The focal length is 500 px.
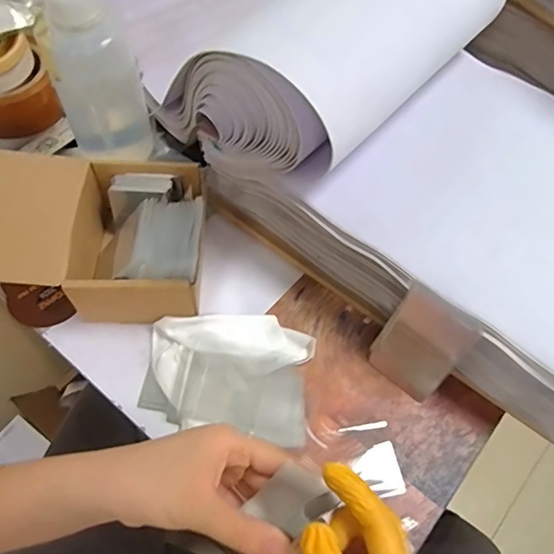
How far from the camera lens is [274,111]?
1.189 ft

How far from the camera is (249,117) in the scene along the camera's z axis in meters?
0.38

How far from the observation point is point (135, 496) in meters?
0.28

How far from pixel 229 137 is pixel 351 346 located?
0.20 m

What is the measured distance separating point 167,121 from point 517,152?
0.33 metres

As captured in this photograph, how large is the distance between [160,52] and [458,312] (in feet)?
1.35

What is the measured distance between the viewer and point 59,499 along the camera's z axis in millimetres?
284

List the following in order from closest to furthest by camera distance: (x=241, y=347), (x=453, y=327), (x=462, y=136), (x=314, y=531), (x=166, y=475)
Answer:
(x=314, y=531) → (x=166, y=475) → (x=453, y=327) → (x=241, y=347) → (x=462, y=136)

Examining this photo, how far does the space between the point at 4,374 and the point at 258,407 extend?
2.557 ft

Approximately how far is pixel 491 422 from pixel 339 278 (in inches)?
6.51

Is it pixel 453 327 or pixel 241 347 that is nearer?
pixel 453 327

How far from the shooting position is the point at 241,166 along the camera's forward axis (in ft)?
1.37

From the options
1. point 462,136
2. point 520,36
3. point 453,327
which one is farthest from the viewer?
point 520,36

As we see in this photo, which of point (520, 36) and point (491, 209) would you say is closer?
point (491, 209)

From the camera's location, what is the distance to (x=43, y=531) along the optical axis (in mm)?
305

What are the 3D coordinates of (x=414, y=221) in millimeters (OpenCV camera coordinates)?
(109, -42, 405)

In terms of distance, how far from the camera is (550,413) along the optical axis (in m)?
0.36

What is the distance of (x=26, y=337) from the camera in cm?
96.8

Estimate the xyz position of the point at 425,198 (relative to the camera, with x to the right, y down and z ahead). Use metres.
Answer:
(0.120, -0.061, 0.412)

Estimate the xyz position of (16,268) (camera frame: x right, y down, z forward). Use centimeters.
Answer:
(-19.1, -0.5, 36.7)

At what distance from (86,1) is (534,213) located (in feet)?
1.26

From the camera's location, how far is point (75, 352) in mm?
407

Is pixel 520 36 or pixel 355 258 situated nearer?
pixel 355 258
